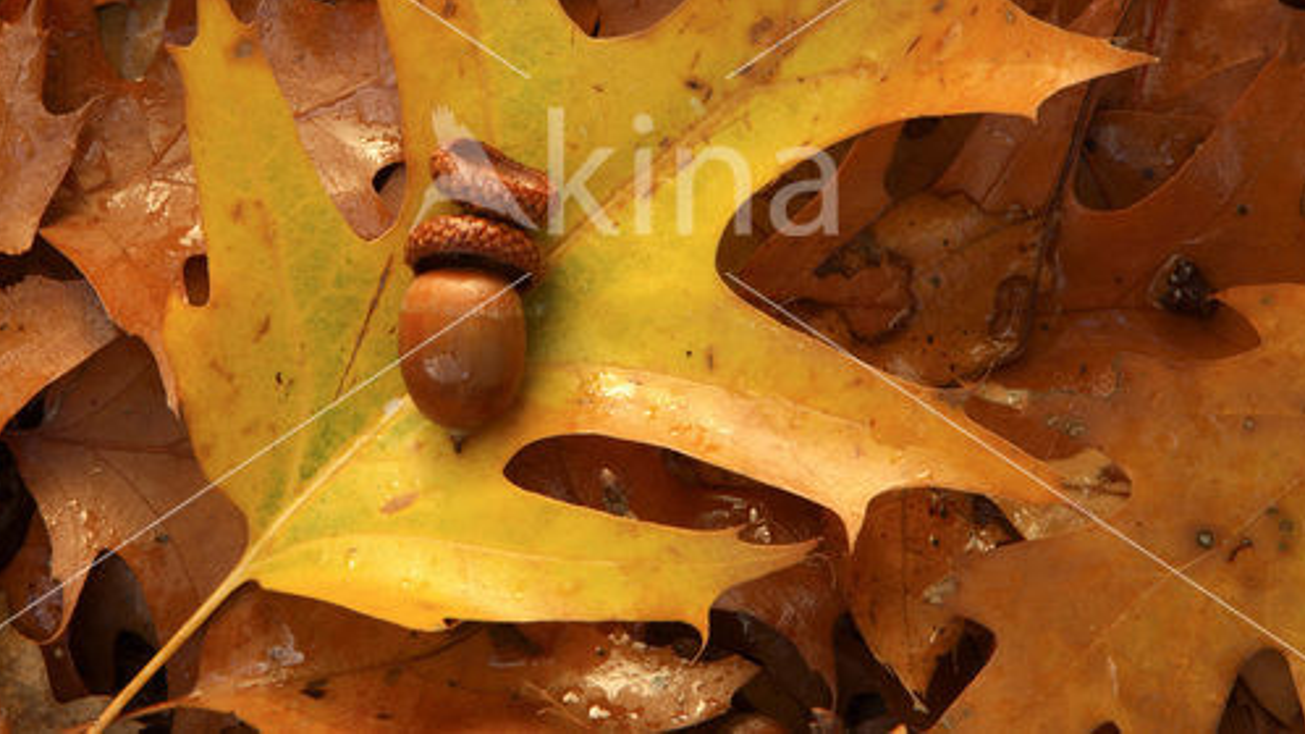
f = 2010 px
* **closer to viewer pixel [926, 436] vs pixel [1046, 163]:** Pixel [926, 436].
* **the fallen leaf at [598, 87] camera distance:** 21 cm.
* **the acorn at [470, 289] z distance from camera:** 20 cm.
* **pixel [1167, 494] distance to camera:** 21 cm.
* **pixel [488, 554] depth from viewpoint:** 20 cm.
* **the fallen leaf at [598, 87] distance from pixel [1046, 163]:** 5 cm.
